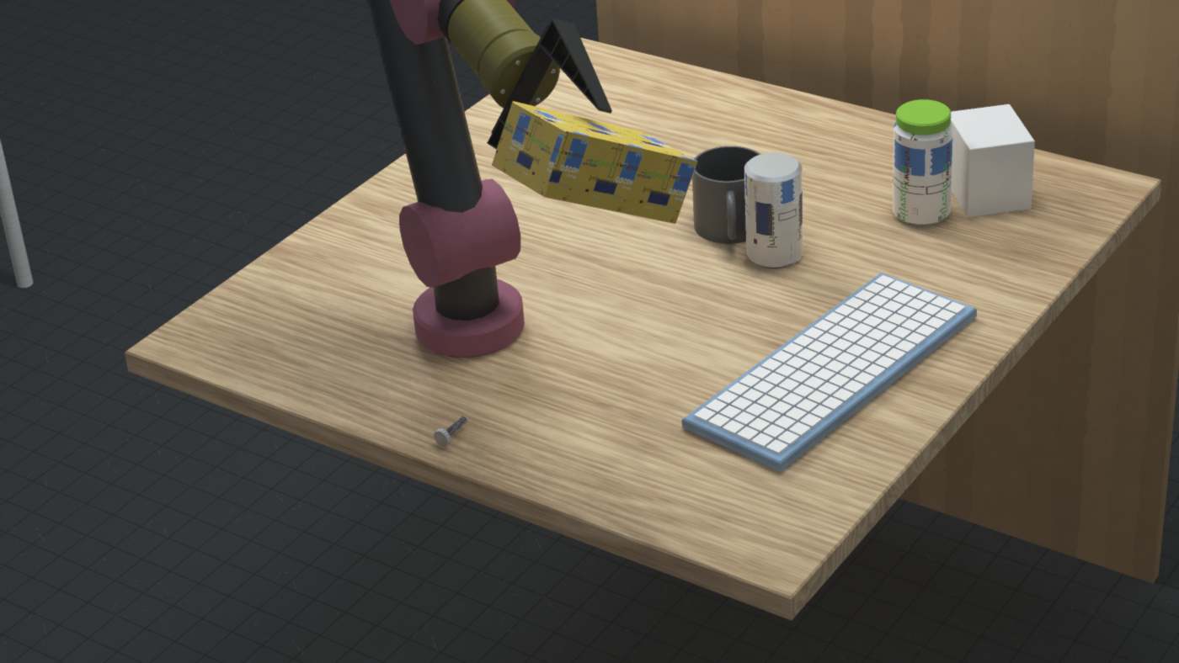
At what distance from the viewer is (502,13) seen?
7.489ft

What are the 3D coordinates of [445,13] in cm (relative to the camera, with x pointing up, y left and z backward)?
(32.2, 14.6, -231.8)

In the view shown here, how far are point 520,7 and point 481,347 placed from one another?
2460 millimetres

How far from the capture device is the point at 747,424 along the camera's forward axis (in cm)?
238.7

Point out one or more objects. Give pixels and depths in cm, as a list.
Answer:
- can (774, 209): 261.9 cm
- box (593, 163): 209.4 cm

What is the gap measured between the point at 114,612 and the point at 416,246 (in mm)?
1048

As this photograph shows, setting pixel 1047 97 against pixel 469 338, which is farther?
pixel 1047 97

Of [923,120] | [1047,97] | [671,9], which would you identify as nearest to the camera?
[923,120]

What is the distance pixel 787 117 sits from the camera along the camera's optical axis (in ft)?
9.753

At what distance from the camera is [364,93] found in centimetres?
460.7

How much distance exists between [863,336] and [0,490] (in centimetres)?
162.1

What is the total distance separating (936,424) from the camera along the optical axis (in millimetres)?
2393

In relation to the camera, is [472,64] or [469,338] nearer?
[472,64]

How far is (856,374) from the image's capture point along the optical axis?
8.033 feet

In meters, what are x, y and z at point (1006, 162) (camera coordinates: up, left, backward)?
(0.199, -0.492, -2.702)

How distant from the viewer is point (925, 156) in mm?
2667

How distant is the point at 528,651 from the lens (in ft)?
10.402

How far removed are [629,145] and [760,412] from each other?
0.412m
